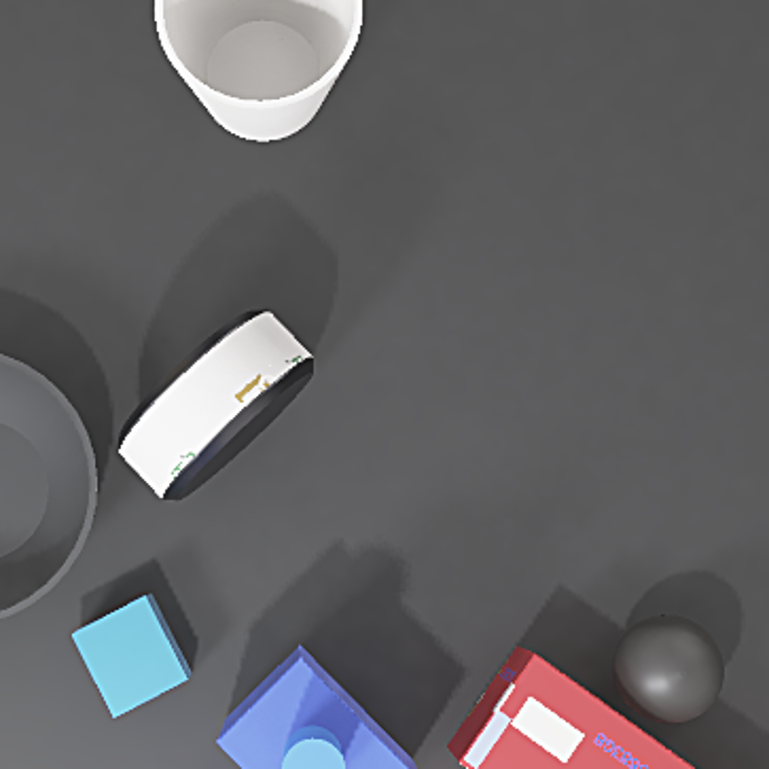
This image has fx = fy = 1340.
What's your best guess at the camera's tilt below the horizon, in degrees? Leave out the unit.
82
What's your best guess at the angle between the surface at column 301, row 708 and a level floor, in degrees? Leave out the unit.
0
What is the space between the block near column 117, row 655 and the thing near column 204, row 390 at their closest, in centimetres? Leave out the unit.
4.2
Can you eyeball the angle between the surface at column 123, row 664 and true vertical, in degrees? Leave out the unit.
90
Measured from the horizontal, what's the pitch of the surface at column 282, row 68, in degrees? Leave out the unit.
0
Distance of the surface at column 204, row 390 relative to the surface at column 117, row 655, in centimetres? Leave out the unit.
12.7
